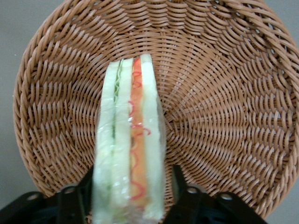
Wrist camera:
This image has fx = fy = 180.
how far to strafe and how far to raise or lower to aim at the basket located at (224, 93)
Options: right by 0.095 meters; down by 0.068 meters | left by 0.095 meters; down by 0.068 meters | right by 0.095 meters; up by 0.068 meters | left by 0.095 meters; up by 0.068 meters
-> right by 0.095 meters; up by 0.068 meters
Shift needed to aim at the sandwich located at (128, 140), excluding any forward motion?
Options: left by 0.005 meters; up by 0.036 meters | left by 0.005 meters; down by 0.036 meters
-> left by 0.005 meters; up by 0.036 meters
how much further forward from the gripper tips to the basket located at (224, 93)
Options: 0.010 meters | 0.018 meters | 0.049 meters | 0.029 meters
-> 0.049 meters
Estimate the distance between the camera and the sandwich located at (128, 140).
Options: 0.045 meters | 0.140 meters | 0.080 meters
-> 0.140 meters
